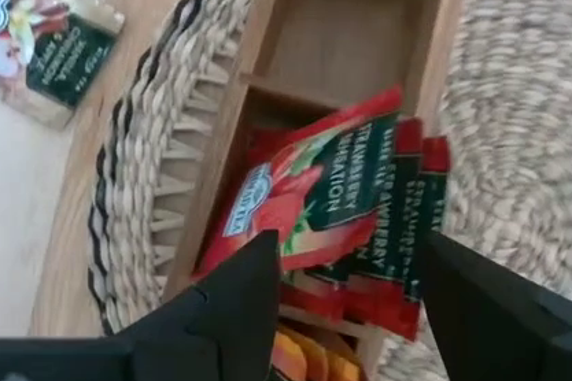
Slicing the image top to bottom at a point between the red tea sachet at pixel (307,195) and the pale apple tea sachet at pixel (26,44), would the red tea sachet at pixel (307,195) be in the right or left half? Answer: right
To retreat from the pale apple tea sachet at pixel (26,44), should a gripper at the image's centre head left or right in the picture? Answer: right
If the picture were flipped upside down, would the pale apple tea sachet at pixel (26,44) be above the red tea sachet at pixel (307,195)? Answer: no
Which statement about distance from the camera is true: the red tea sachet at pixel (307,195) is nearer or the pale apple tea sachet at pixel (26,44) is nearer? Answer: the red tea sachet is nearer
